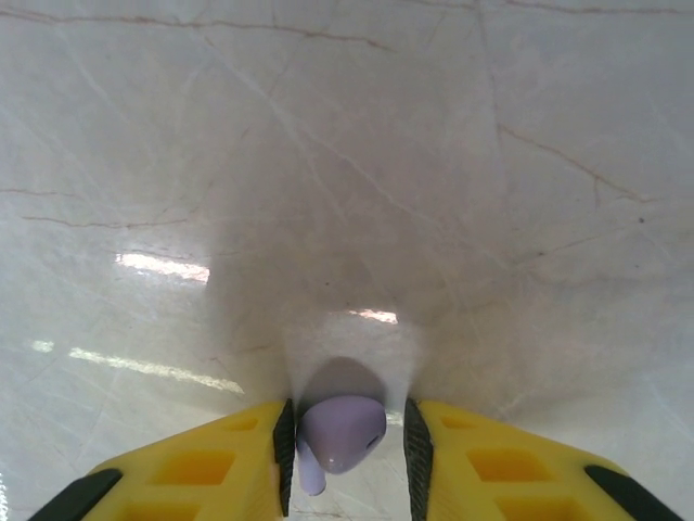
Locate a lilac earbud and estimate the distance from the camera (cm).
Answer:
[342,430], 8.5 cm

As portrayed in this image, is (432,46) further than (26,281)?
No

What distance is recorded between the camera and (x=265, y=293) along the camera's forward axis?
78 millimetres

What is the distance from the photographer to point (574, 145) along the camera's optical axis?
0.062m

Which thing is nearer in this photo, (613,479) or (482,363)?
(613,479)

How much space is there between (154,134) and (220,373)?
0.049 m

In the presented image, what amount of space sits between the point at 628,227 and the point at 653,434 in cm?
5.2

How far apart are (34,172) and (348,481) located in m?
0.093

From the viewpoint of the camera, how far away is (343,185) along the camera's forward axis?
6.7 centimetres

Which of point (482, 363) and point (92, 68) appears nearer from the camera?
point (92, 68)

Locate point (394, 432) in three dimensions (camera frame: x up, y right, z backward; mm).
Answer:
(-38, 12, -94)

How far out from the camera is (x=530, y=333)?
0.260ft

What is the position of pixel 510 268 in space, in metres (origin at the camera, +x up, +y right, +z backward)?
(-0.001, 0.029, -0.073)

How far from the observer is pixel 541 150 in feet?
0.207

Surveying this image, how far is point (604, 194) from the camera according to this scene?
0.216ft

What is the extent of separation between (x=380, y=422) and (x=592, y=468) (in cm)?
4.0

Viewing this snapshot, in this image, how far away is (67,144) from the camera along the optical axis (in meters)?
0.066

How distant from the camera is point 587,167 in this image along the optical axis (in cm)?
6.4
